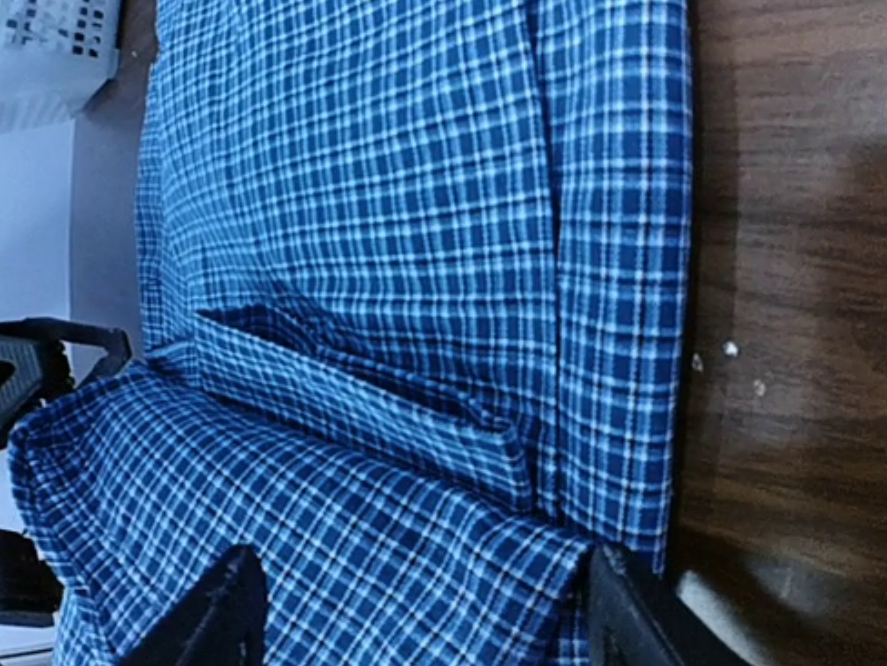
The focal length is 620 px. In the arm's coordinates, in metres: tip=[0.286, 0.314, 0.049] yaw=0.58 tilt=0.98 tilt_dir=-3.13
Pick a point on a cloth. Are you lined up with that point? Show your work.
Cloth: at (413, 210)
Going straight down, the gripper lands at: (481, 560)
Gap right in the image ≈ -0.029 m
Gap up in the image ≈ 0.066 m
Image right, in the arm's axes = (cos(yaw), sin(yaw)) = (cos(0.58), sin(0.58)) = (0.836, 0.548)
Image up, in the arm's axes = (-sin(yaw), cos(yaw)) = (-0.548, 0.836)
Move = gap right × image right + gap up × image up = -0.029 × (0.836, 0.548) + 0.066 × (-0.548, 0.836) = (-0.060, 0.039) m
Target = tip + move = (0.286, 0.314) + (-0.060, 0.039) = (0.226, 0.353) m
Length of the move = √((-0.060)² + 0.039²) = 0.072 m
Lined up (within 0.02 m)? 0.072 ≥ 0.02, so no
